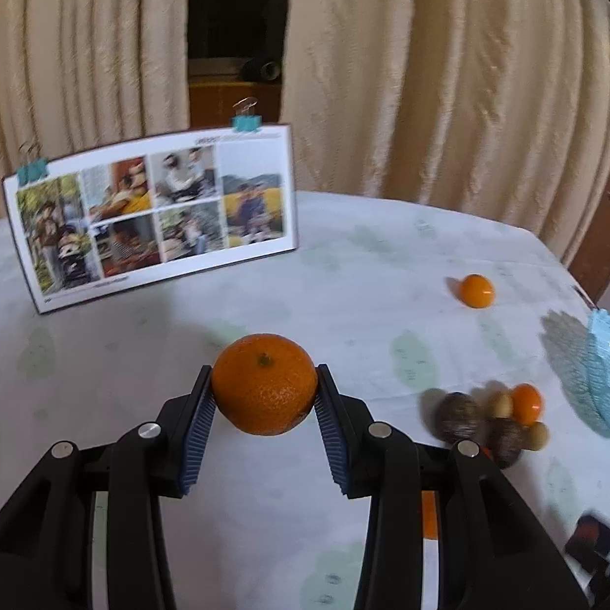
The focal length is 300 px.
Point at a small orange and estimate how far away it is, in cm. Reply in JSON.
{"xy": [476, 291], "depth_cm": 27.6}
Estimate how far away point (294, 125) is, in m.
0.547
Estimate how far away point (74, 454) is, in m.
0.062
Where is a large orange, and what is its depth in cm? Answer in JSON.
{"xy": [263, 380], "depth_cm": 9.9}
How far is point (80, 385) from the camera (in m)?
0.199
